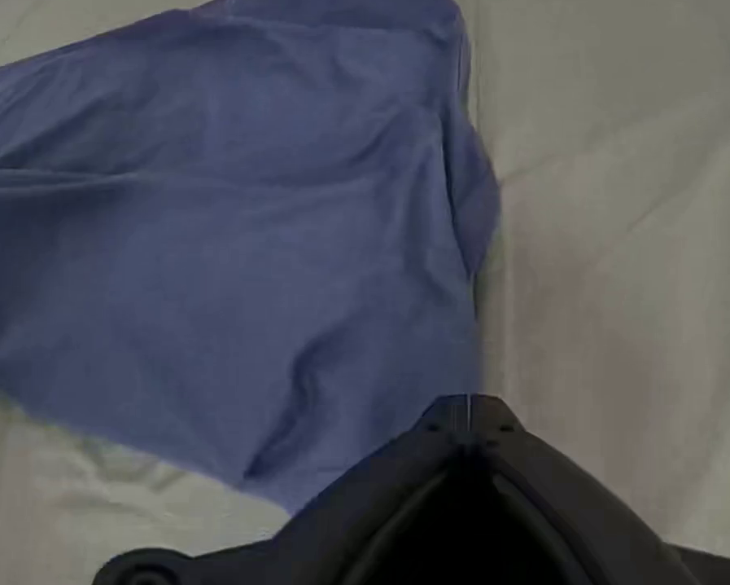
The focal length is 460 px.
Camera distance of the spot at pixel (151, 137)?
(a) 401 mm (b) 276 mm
b
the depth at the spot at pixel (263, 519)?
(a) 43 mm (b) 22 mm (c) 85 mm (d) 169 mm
d
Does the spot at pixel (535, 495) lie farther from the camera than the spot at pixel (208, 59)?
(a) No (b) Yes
a
